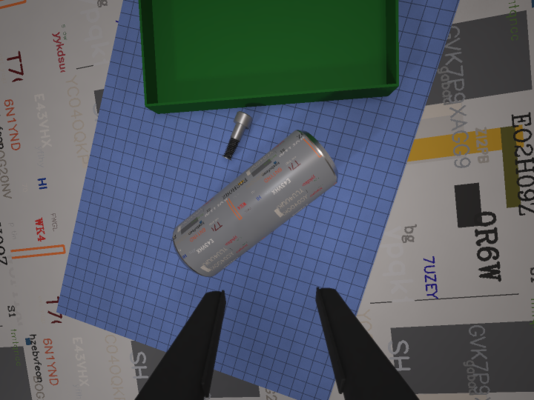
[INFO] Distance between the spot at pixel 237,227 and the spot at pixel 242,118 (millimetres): 96mm
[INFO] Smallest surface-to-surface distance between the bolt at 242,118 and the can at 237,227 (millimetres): 23mm
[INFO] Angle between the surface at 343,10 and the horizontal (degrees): 0 deg
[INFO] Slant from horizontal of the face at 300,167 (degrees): 1 deg
